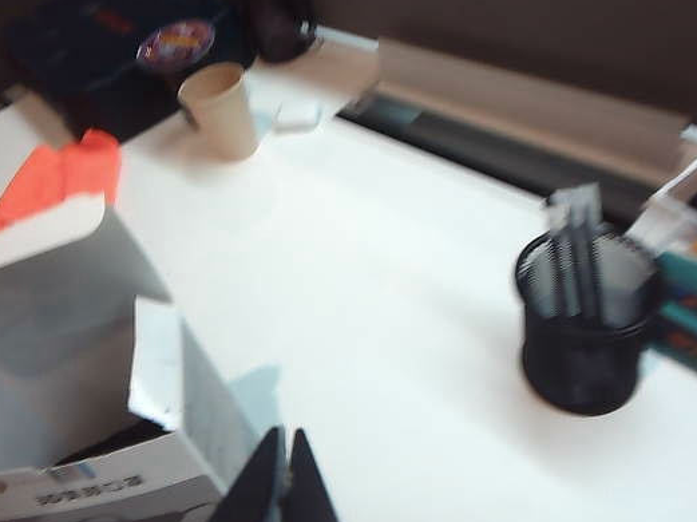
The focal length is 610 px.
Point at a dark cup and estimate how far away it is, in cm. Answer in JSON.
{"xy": [581, 362], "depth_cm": 39.0}
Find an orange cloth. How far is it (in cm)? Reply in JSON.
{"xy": [84, 167], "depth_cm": 76.5}
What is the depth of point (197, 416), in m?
0.32
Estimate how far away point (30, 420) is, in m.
0.37
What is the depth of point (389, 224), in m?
0.60
